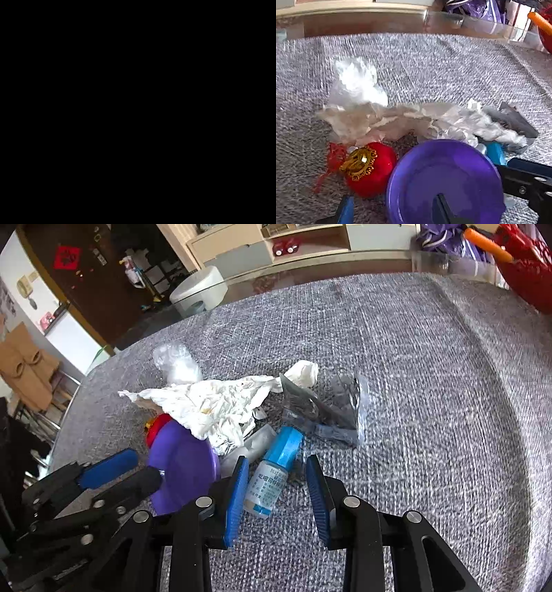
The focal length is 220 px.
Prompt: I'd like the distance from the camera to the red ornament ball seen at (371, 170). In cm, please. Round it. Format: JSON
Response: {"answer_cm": 13}

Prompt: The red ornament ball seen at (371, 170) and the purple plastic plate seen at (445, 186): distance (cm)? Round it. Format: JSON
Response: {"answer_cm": 5}

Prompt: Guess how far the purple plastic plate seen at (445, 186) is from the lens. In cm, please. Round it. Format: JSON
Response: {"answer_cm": 13}

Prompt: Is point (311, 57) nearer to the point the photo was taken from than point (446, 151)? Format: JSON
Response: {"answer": false}

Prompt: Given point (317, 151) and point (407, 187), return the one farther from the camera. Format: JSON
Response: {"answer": "point (317, 151)"}

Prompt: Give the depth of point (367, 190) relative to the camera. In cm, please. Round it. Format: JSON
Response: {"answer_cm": 13}

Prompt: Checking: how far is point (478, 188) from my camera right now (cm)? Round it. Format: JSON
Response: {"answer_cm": 14}

